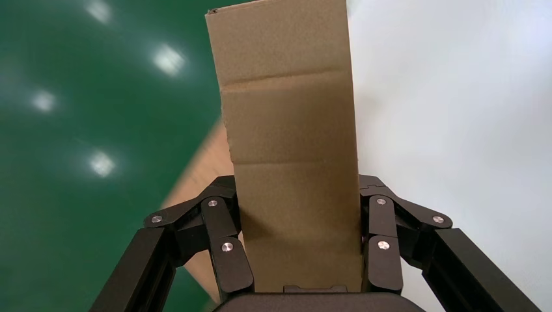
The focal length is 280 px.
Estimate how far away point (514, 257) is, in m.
0.368
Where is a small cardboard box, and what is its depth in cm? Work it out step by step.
Position in the image: (280, 38)
Endpoints: (230, 152), (355, 141)
Size in the image = sqrt((355 - 230)**2 + (152 - 141)**2) = 125 px
Actual size ~ 5.3 cm
Depth = focal length * actual size / size in the image = 280 * 5.3 / 125 = 11.9 cm
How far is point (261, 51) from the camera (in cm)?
11.2
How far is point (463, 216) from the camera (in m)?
0.390
